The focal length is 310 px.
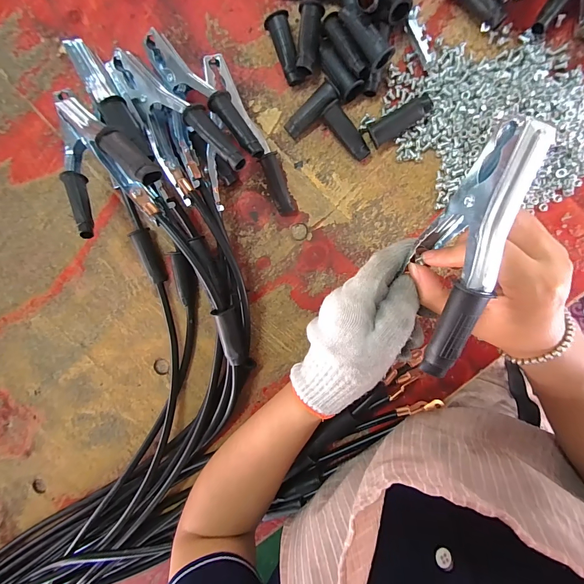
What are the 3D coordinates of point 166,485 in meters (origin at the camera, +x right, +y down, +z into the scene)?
(-0.145, 0.223, 0.362)

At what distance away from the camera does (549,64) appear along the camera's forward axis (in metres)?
0.30

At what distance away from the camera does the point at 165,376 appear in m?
0.38

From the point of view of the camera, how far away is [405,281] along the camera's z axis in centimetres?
22.7

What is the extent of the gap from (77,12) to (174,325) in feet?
1.16

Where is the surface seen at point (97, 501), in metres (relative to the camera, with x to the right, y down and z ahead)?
(-0.242, 0.261, 0.390)

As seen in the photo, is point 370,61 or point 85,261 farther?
point 85,261

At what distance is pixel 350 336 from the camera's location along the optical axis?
22.4 centimetres

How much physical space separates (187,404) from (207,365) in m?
0.06

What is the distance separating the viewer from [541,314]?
0.19 m

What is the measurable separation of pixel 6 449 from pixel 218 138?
1.562 ft

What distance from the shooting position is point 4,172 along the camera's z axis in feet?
1.19

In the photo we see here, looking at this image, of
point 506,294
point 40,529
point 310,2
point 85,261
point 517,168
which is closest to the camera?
point 517,168

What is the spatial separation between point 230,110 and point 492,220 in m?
0.23

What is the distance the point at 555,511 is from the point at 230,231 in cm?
34.4

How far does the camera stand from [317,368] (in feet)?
0.80

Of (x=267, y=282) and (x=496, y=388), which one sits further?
(x=496, y=388)

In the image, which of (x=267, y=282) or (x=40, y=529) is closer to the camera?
(x=267, y=282)

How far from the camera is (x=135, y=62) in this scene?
0.27 meters

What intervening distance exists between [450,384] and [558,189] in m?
0.23

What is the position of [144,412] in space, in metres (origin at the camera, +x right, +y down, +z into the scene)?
(-0.182, 0.149, 0.387)

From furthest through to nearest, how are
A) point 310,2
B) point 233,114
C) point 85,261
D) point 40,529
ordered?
point 40,529, point 85,261, point 310,2, point 233,114

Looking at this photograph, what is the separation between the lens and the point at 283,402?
0.27m
